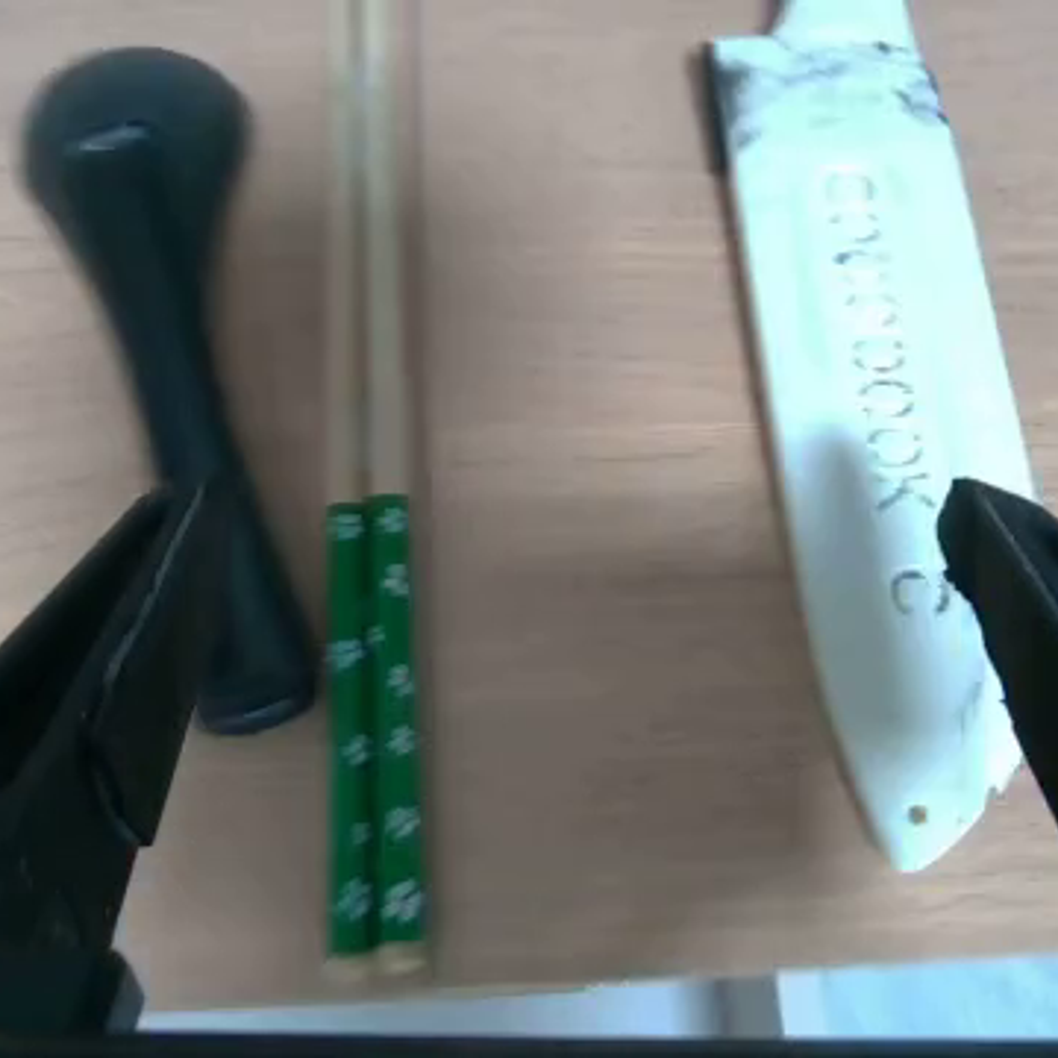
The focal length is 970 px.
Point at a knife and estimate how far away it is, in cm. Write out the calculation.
Position in the image: (865, 504)
Endpoints: (774, 452), (1015, 400)
Apparent span = √((1015 − 774)² + (452 − 400)²) = 247 px
Physical span ≈ 4.4 cm
Depth = focal length × physical span / apparent span = 970 × 4.4 / 247 = 17.3 cm
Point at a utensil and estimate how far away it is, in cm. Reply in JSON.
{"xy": [177, 383], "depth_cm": 17.1}
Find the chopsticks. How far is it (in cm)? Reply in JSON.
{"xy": [374, 589], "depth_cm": 16.5}
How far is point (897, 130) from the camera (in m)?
0.19
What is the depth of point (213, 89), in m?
0.20
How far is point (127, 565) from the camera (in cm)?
10.3
